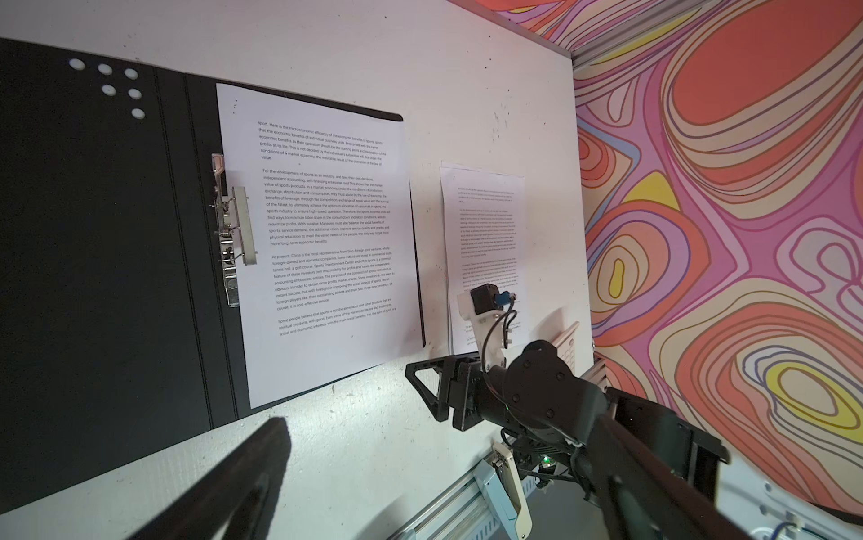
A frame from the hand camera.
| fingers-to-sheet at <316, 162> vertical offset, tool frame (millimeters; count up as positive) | 32 |
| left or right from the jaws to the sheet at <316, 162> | left |
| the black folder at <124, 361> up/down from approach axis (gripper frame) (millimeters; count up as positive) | -89 |
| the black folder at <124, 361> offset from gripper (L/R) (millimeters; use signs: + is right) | -252 |
